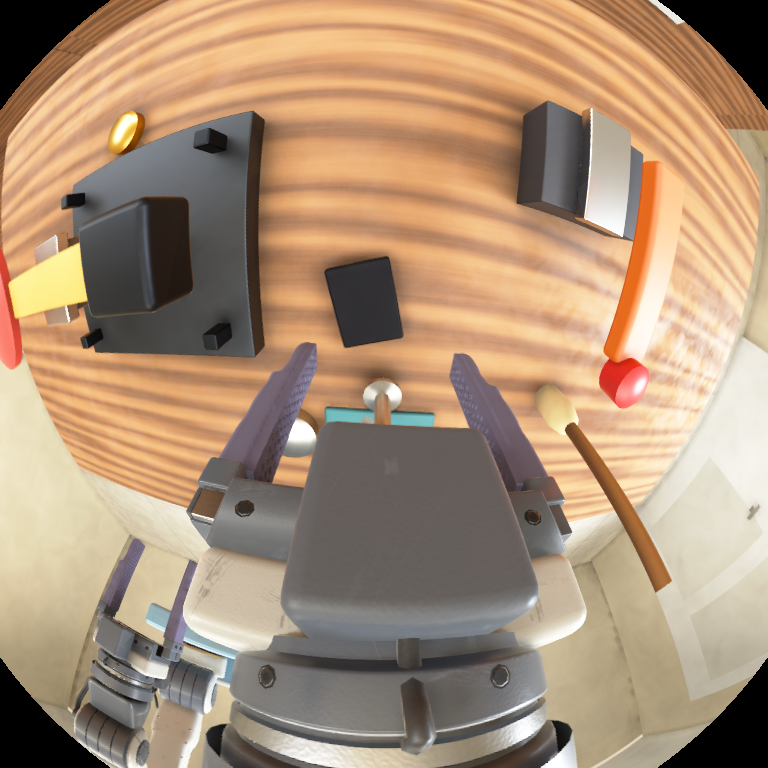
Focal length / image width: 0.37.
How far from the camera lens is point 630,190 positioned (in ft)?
0.483

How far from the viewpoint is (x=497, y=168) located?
194 millimetres

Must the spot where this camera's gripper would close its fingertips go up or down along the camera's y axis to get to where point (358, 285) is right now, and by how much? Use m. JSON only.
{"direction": "up", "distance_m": 0.074}

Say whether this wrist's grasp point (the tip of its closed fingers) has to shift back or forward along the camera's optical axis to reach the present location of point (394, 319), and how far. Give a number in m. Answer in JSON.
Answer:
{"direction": "forward", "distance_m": 0.092}

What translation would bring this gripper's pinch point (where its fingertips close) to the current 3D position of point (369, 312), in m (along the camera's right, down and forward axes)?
(-0.014, -0.052, 0.088)

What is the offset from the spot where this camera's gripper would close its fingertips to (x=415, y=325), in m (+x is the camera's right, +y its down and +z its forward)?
(0.031, -0.044, 0.109)

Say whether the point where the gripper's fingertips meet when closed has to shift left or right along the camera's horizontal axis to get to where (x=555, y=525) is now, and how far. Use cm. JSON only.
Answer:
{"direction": "right", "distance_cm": 4.1}

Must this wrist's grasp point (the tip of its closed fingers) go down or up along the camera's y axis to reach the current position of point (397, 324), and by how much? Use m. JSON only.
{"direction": "up", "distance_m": 0.041}

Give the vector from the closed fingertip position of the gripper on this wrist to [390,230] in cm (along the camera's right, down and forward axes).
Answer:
(0.5, -12.3, 6.1)

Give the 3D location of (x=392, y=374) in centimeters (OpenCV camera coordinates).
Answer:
(0.9, -1.0, 30.6)

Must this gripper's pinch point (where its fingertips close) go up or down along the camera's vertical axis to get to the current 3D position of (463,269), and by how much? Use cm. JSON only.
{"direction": "up", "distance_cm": 9.4}

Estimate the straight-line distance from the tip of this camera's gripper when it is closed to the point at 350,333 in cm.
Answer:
10.9

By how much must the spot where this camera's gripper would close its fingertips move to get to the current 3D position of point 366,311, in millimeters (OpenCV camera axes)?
(-17, -52, 87)

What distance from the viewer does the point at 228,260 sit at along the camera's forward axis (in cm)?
21.2

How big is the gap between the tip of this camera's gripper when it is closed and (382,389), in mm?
120

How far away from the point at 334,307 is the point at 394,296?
2.21 inches

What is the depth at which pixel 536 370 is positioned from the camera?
30.4cm

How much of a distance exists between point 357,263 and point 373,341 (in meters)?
0.076

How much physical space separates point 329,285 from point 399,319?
0.072 metres

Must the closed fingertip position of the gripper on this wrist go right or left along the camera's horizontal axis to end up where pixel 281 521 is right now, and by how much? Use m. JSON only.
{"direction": "left", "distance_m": 0.022}
